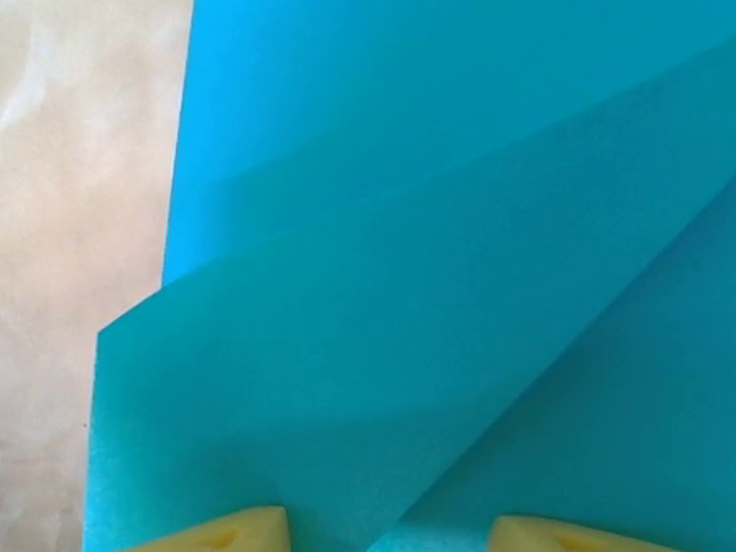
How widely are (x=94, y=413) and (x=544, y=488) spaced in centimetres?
6.3

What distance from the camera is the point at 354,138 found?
0.276 feet

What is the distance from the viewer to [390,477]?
8.5 centimetres

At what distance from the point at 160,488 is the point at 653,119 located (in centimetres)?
8.0

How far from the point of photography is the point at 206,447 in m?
0.089

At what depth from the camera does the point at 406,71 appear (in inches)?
3.13

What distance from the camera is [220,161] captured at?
9.5 cm

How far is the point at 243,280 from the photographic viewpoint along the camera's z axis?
0.280 ft

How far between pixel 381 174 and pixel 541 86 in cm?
2.2

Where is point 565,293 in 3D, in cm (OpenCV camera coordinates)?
(2.3, 0.2, 7.4)

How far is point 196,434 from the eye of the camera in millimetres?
89

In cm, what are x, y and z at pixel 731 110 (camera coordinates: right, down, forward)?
(3.8, -1.7, 6.5)

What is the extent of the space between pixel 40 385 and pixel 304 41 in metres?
0.084

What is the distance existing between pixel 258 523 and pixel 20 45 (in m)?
0.086

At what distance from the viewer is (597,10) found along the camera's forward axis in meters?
0.069

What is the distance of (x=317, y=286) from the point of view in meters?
0.083

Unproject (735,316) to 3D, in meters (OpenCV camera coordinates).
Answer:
(0.041, 0.004, 0.069)

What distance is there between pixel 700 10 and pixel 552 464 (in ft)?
0.178

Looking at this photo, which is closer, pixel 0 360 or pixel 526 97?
pixel 526 97

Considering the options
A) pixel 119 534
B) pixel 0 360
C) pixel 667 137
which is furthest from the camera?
pixel 0 360

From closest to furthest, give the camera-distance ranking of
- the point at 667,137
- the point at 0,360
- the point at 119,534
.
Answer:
the point at 667,137 → the point at 119,534 → the point at 0,360

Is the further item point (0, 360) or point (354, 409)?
point (0, 360)
